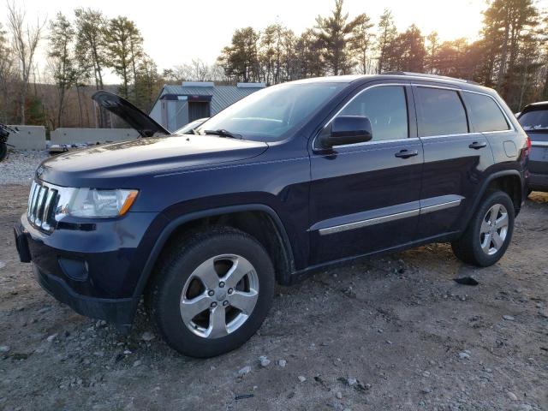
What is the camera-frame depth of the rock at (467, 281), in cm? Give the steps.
Edge pixels: (453, 279), (478, 282)
Real size parallel to the image plane ~ 24.7 cm
Size in pixels = sqrt((478 - 453)**2 + (282 - 279)**2) = 25 px
Focal length ~ 400 px
Distance = focal length * real size / size in pixels = 400 * 24.7 / 25 = 395.2 cm
